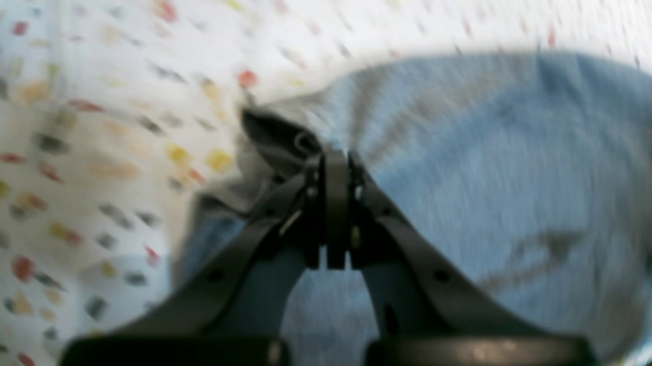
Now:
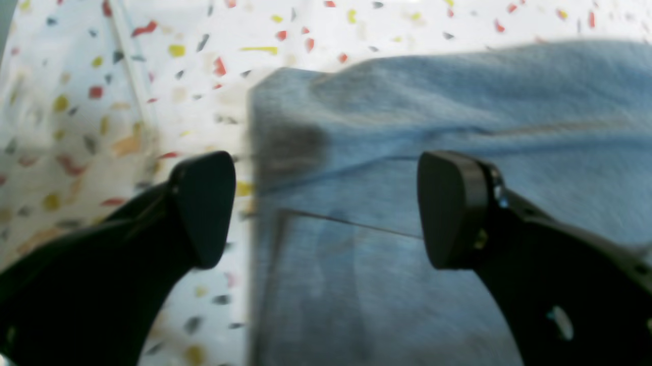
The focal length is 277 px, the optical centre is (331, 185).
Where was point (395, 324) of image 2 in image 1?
[336, 312]
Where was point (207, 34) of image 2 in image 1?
out of view
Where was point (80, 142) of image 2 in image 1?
out of view
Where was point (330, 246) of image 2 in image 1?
hidden
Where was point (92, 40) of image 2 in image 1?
out of view
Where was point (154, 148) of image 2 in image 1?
[72, 97]
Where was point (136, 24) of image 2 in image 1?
out of view
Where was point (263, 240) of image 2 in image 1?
[200, 217]
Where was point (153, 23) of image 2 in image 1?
out of view
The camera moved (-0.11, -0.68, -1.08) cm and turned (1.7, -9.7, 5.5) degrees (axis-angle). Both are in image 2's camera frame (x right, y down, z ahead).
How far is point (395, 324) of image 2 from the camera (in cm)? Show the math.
Match in image 1: (336, 312)
Lens distortion: small
With the camera's turn undone = (336, 312) rotated by (-1.7, 9.7, -5.5) degrees = (397, 322)
Shift in x = 397 - 395 = 2 px, too small to triangulate
Depth ≈ 19.7 cm
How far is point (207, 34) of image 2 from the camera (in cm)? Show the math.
Match in image 1: out of view, so can't triangulate
Depth ≈ 21.0 cm
